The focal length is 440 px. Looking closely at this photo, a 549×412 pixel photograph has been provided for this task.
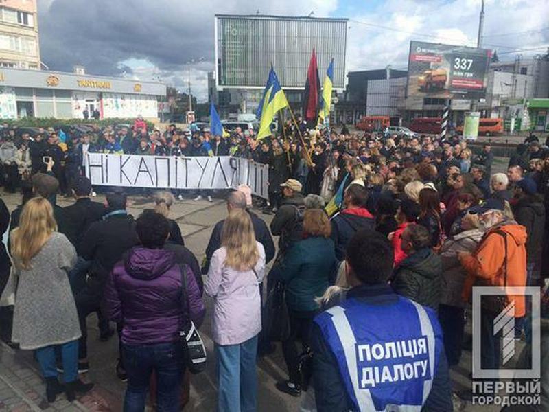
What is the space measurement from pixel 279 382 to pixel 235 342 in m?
1.13

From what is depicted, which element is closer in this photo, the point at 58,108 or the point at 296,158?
the point at 296,158

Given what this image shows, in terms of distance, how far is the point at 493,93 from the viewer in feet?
201

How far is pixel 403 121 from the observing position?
198 feet

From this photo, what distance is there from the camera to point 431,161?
9594mm

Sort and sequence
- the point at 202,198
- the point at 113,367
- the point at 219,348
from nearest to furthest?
1. the point at 219,348
2. the point at 113,367
3. the point at 202,198

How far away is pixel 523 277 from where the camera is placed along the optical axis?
360 centimetres

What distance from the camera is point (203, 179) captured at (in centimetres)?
1226

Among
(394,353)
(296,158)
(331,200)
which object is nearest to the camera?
(394,353)

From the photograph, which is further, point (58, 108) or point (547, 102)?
point (547, 102)

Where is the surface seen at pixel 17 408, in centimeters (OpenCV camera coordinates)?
(-215, 169, 365)

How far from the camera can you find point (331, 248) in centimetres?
371

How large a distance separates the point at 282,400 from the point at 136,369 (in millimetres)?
1517

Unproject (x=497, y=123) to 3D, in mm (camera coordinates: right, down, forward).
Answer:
(24357, -8942, 47500)

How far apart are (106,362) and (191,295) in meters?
2.11

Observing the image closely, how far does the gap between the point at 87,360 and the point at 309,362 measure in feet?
8.53

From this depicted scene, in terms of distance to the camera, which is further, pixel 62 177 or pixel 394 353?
pixel 62 177

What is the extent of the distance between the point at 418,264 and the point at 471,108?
187 ft

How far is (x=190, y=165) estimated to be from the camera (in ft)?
40.1

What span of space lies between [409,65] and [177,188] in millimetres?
40117

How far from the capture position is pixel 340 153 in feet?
36.8

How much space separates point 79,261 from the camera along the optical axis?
3926 millimetres

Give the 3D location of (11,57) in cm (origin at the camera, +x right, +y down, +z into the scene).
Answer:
(-3187, -1799, 5275)
